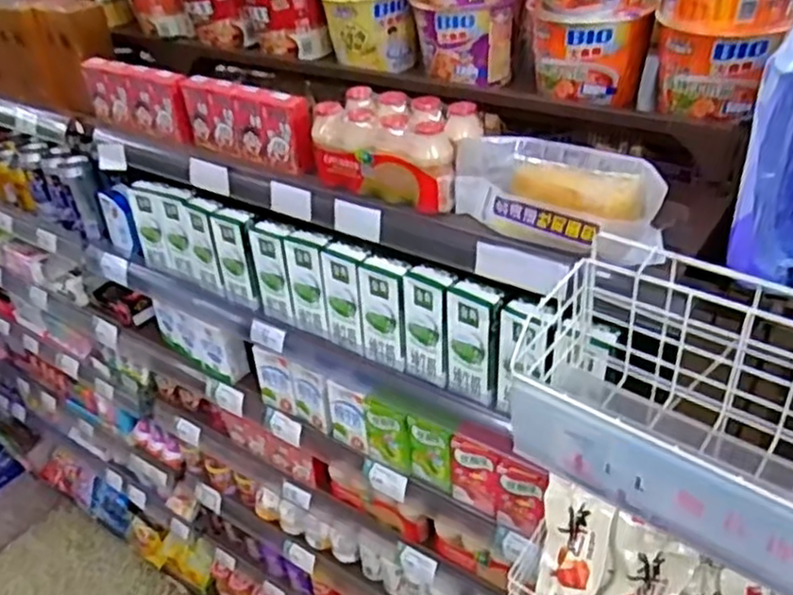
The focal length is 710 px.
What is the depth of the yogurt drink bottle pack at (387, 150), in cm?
78.7
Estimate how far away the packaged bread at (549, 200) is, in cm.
67.7
